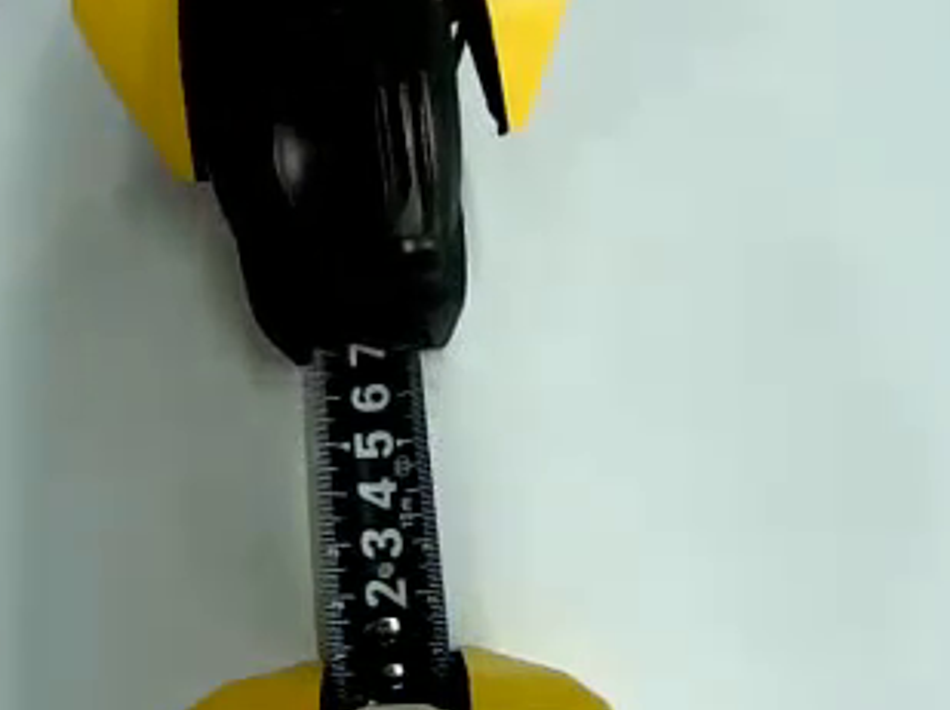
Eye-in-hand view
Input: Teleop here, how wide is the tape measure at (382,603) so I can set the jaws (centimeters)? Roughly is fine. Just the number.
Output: 2
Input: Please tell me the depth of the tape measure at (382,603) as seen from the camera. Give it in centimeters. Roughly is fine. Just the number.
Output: 12
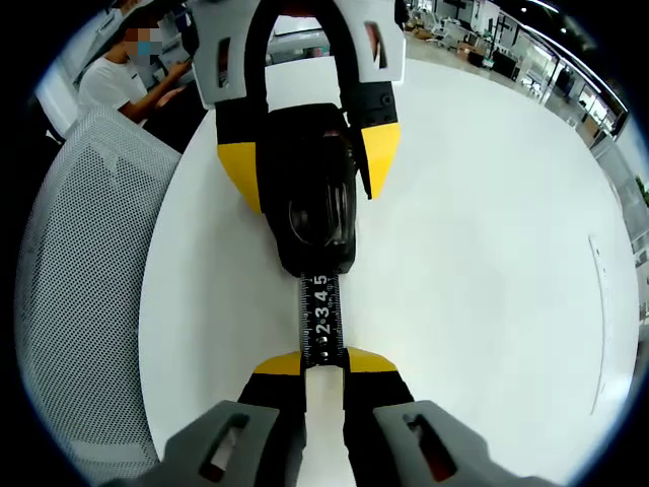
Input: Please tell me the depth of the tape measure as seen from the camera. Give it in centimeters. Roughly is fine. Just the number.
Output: 12
